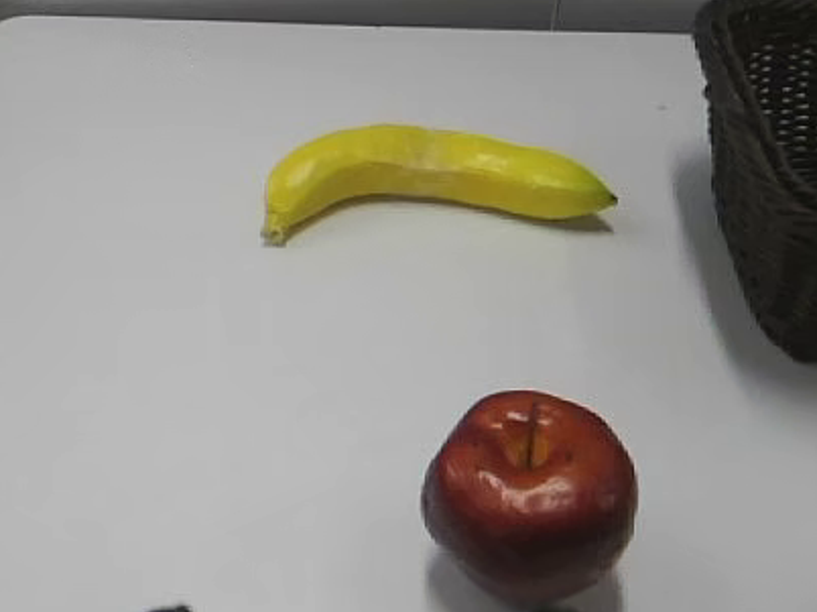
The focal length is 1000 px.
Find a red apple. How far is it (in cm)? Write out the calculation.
Pixel: (529, 493)
Opposite edges: (459, 420), (608, 570)
Size in the image = √((608 - 459)² + (570 - 420)²) = 211 px
True size ≈ 7.2 cm
Distance = focal length · true size / size in the image = 1000 · 7.2 / 211 = 34.1 cm
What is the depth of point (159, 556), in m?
0.395
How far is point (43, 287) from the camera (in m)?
0.499
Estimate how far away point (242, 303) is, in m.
0.489
